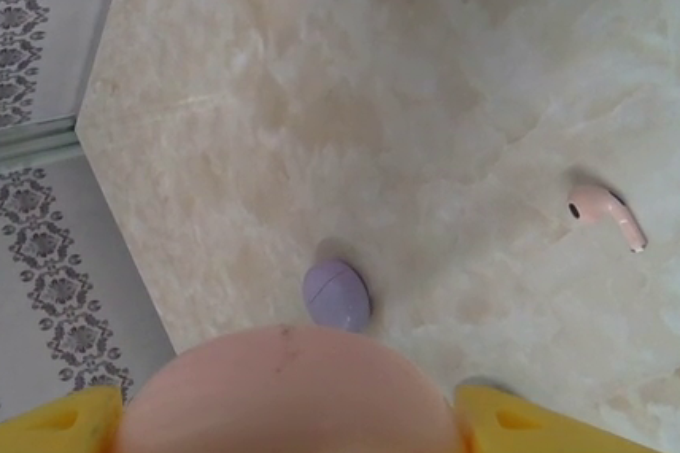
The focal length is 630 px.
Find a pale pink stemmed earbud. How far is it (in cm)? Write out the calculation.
Position in the image: (590, 204)
Edges: (571, 192), (644, 234)
Size in pixels = √((644 − 571)² + (234 − 192)²) = 84 px
Real size ≈ 3.0 cm
Depth = focal length × real size / size in pixels = 630 × 3.0 / 84 = 22.5 cm
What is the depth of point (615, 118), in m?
0.232
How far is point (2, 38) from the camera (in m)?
0.596
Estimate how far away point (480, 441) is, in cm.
7.5
